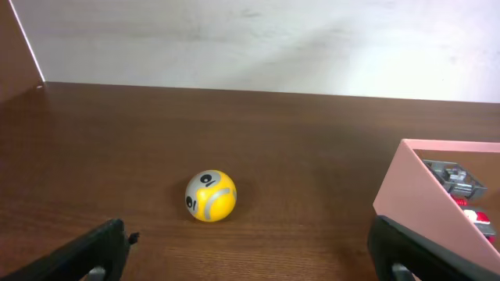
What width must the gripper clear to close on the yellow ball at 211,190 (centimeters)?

5.7 cm

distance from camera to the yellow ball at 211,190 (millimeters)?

274 mm

